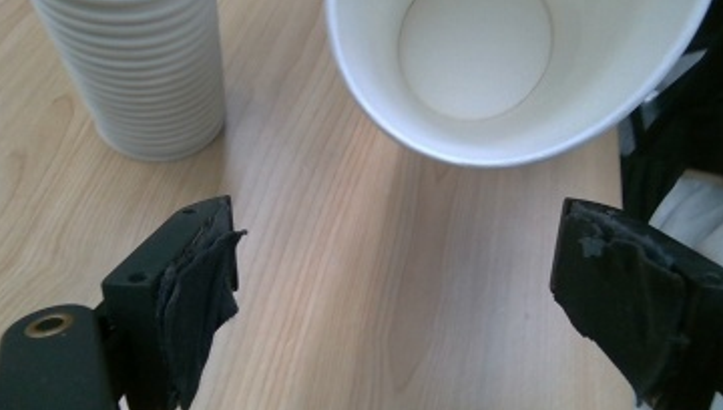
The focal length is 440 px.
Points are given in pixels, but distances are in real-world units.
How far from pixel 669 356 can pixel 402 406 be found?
16.1 centimetres

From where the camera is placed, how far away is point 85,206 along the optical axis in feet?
0.717

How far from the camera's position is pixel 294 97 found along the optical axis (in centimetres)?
28.0

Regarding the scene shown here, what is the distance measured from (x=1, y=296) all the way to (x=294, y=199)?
0.144 m

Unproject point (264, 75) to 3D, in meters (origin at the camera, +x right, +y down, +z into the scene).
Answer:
(-0.063, -0.084, 0.283)

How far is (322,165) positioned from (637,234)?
0.653ft

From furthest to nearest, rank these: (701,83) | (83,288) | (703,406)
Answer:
(701,83) > (83,288) > (703,406)

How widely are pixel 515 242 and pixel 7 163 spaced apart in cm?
28.2

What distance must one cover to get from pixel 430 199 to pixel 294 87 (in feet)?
0.374

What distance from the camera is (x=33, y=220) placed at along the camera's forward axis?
21.0 cm

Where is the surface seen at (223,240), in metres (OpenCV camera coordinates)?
(-0.028, 0.007, 0.086)

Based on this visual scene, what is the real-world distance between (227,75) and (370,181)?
0.376ft

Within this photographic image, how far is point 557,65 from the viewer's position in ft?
0.460

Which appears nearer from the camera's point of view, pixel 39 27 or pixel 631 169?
pixel 39 27

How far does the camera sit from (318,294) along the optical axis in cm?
22.3

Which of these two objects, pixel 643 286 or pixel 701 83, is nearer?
pixel 643 286

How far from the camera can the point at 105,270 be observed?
8.11 inches

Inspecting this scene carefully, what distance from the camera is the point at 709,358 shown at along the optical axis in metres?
0.065

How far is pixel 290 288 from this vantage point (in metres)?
0.221

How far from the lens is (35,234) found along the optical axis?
207 mm

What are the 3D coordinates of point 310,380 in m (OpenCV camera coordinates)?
(-0.024, 0.083, 0.202)

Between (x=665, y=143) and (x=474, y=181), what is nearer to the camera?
(x=474, y=181)

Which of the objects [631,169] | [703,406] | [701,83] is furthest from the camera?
[701,83]
